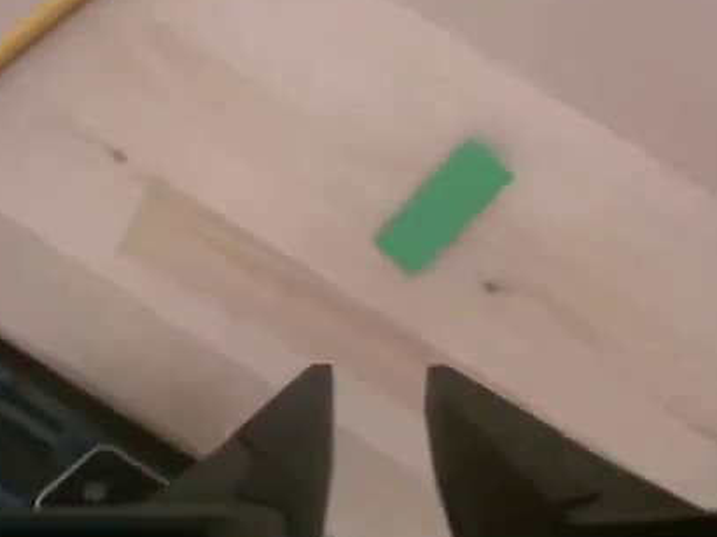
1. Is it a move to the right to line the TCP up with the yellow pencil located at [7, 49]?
no
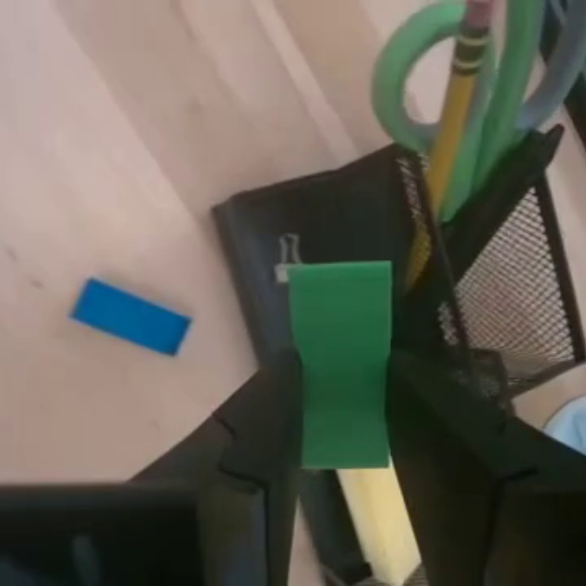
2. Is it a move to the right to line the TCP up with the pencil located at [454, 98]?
yes
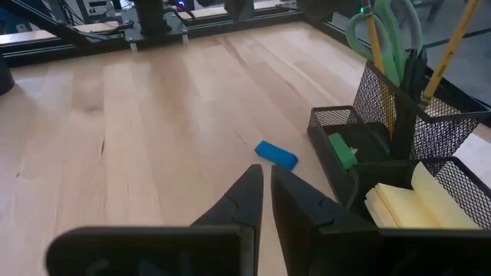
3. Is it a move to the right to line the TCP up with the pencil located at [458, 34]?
yes
